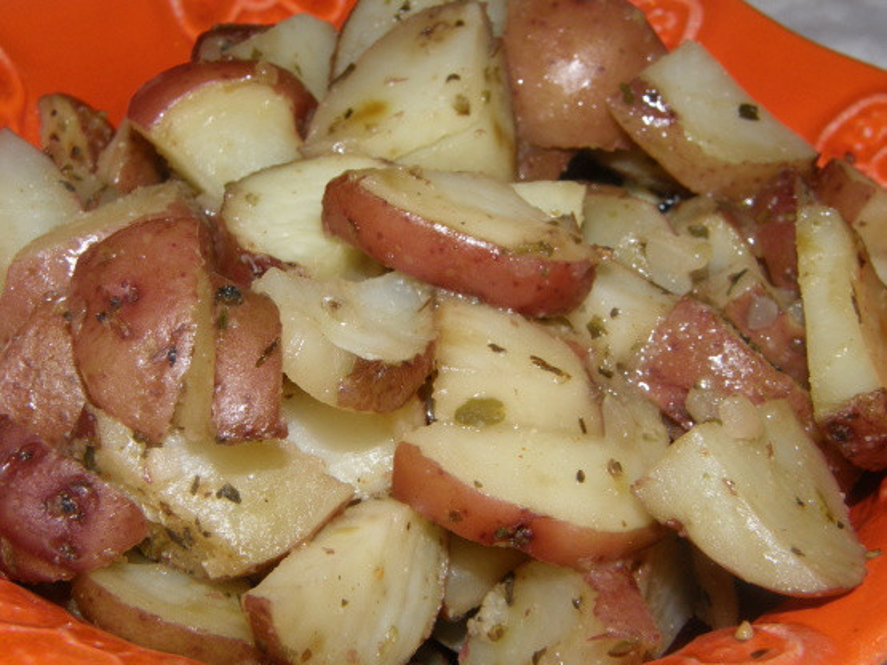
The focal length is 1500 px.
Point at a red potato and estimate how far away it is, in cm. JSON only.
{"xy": [461, 235], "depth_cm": 23.9}
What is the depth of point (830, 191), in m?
0.293
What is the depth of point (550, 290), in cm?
24.3
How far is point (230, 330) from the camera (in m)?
0.224
